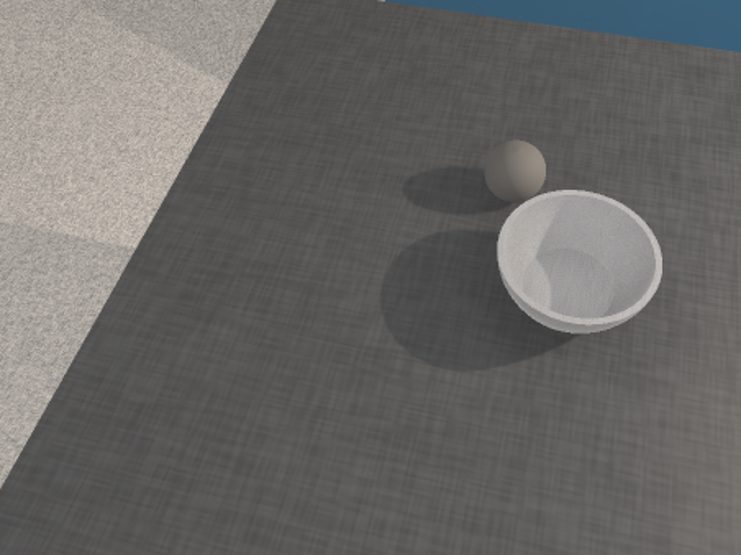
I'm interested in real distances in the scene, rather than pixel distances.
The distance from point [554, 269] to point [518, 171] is 65 millimetres.
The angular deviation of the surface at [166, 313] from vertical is 90°.
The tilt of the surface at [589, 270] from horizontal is 0°.
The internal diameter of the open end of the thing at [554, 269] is 85 millimetres.
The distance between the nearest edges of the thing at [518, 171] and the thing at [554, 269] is 20 millimetres.
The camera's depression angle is 57°.
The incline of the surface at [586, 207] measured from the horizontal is 77°.
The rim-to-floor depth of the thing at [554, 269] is 35 millimetres.
